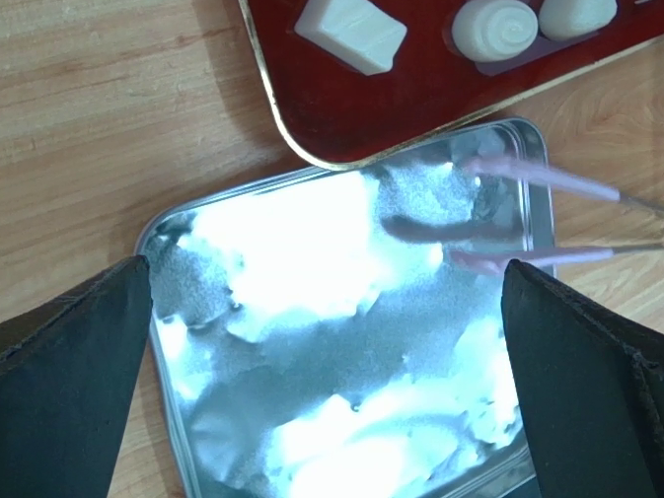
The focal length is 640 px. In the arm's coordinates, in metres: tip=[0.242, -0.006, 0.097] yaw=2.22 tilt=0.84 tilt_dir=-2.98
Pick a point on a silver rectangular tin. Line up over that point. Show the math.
Silver rectangular tin: at (344, 420)
Where the gripper would land: (212, 215)
Offset right in the picture ≈ 0.057 m
Offset up in the picture ≈ -0.094 m
Picture right, in the arm's axes = (cos(yaw), sin(yaw)) = (cos(2.22), sin(2.22)) = (-0.605, 0.797)
Picture up, in the arm's axes = (-sin(yaw), cos(yaw)) = (-0.797, -0.605)
Move = offset right × picture right + offset up × picture up = 0.057 × (-0.605, 0.797) + (-0.094) × (-0.797, -0.605) = (0.040, 0.102) m
Goal = tip + move = (0.242, -0.006) + (0.040, 0.102) = (0.282, 0.096) m
Length of the move = √(0.040² + 0.102²) = 0.110 m
Lined up before moving (within 0.02 m)? 0.110 ≥ 0.02, so no
